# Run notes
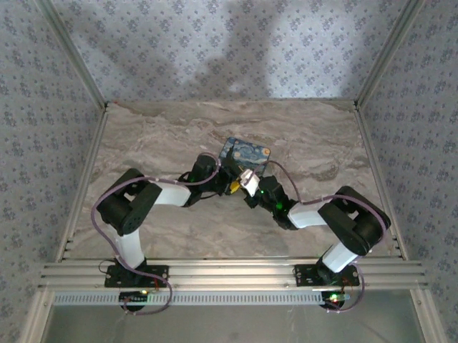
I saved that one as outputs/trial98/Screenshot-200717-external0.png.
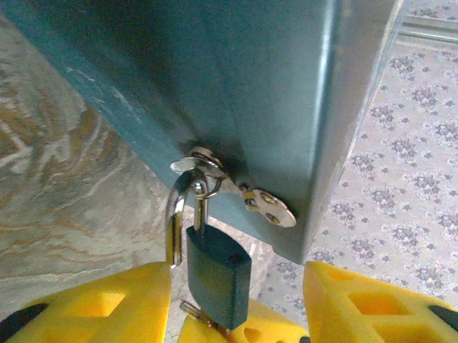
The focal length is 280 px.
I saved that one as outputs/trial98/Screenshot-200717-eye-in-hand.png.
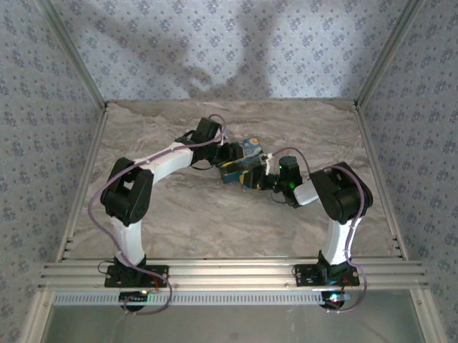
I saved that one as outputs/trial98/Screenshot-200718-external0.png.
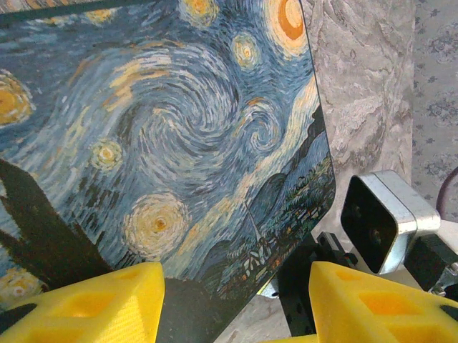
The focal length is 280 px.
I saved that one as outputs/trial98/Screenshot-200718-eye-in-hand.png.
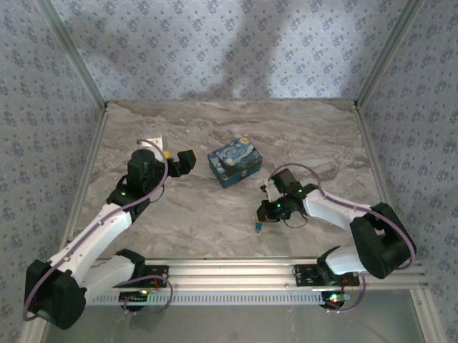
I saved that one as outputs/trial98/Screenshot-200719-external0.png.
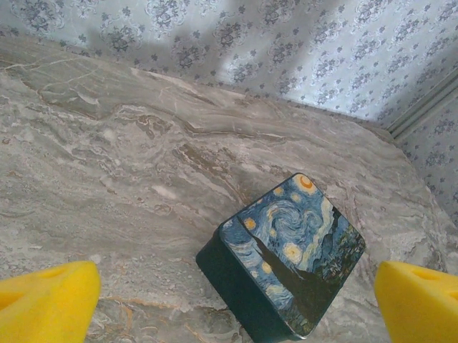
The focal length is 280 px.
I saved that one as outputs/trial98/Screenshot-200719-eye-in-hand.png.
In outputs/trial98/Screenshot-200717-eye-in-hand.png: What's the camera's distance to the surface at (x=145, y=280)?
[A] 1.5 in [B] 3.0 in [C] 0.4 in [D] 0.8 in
B
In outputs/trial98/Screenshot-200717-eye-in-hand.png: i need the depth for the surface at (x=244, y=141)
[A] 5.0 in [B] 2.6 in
B
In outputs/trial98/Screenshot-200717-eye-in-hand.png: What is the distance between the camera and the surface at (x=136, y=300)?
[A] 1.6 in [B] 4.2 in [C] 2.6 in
C
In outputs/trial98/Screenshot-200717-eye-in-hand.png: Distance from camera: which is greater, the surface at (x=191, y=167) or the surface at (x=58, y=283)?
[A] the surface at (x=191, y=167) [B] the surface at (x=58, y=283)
B
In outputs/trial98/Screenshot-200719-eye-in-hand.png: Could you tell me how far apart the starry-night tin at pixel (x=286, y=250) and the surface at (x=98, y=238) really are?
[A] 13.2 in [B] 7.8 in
B
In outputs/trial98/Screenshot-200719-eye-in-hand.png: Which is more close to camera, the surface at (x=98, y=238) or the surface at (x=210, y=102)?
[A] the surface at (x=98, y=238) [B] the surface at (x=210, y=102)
A
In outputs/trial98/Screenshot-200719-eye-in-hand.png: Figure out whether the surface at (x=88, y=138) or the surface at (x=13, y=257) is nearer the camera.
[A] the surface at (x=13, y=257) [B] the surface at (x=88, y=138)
A
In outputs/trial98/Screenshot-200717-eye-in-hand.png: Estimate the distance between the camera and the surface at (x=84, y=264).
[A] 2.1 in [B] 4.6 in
B
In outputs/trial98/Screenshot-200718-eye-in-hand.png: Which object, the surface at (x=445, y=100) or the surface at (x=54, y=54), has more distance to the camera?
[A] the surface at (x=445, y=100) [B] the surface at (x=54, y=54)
A
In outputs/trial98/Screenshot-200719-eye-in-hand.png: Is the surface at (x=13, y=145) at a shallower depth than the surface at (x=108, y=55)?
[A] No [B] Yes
B
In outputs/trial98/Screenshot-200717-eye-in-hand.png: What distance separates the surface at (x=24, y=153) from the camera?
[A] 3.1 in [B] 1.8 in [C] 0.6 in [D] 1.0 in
A
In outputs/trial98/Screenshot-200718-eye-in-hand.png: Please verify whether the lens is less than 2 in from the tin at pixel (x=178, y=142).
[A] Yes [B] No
B
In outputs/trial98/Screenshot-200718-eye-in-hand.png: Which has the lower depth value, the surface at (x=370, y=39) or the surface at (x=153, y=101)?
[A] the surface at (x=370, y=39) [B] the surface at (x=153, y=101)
B
